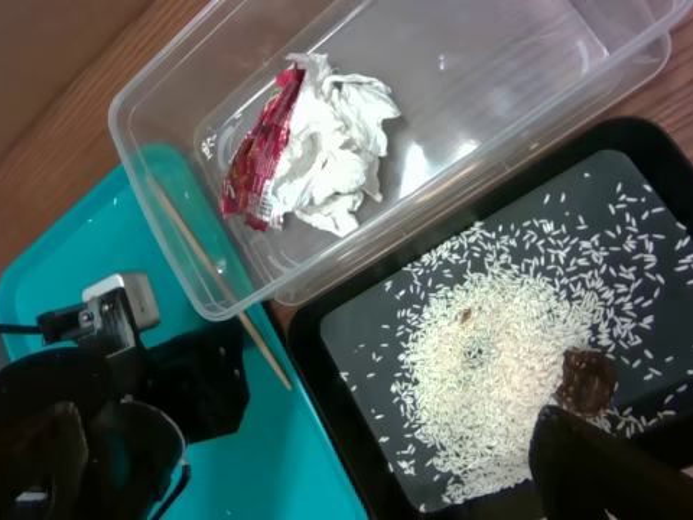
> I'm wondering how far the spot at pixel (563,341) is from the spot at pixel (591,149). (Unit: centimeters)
~12.7 cm
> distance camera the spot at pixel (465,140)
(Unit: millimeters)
Approximately 344 mm.
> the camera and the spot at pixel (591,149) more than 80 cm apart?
no
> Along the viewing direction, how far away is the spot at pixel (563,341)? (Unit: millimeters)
Estimated at 321 mm.
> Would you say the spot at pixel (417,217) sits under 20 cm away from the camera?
no
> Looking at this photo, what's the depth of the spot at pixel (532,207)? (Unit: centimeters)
It's roughly 33.0 cm from the lens.
